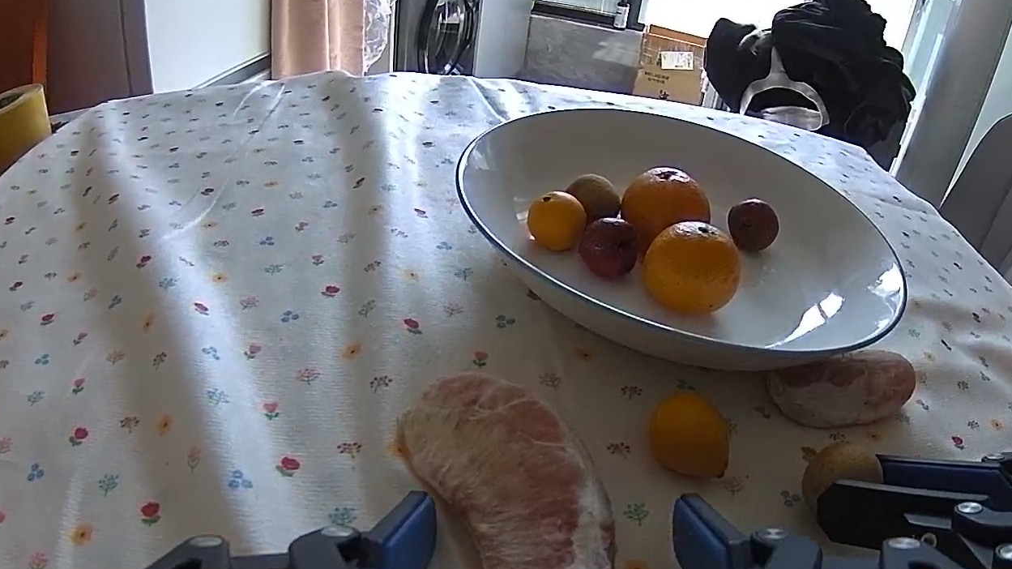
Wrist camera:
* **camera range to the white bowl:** 26.4 cm
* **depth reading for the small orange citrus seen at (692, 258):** 22.8 cm
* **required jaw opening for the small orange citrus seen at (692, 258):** 4.0 cm
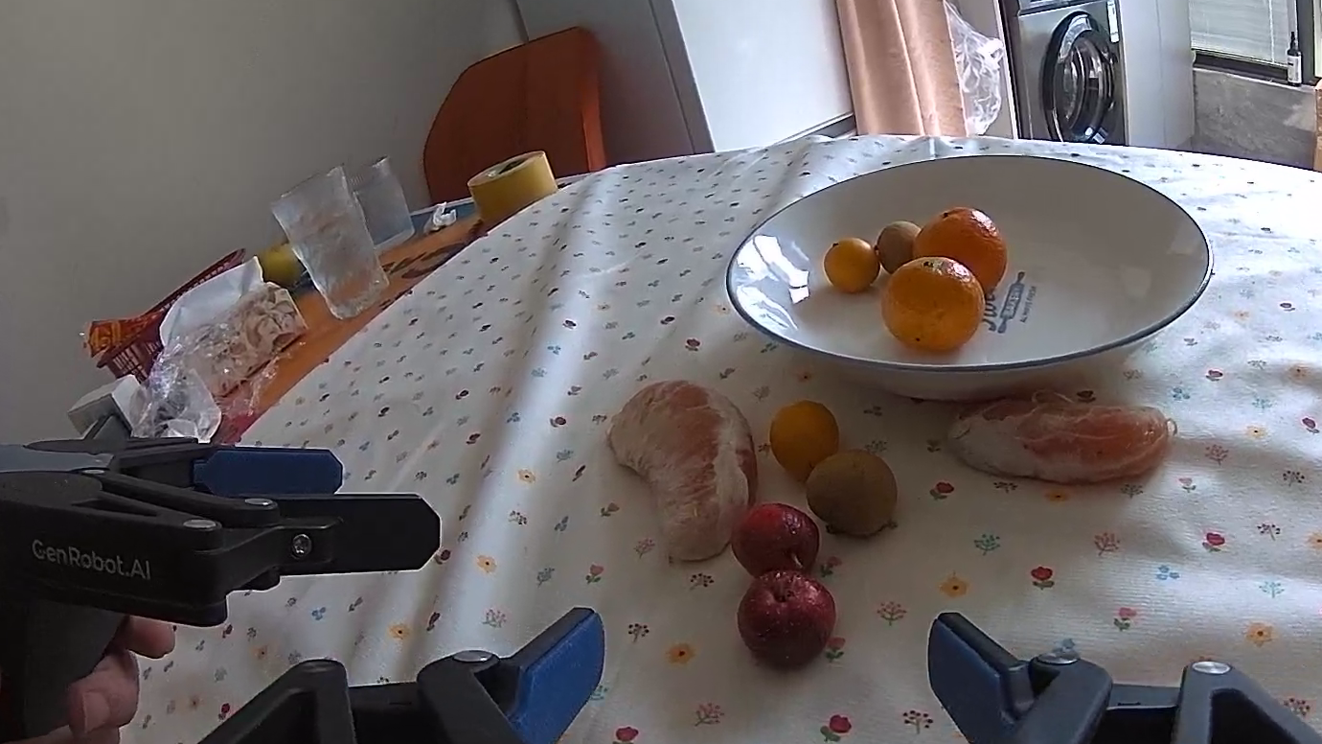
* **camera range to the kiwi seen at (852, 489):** 21.2 cm
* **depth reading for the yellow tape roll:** 59.2 cm
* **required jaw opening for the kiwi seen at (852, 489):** 2.7 cm
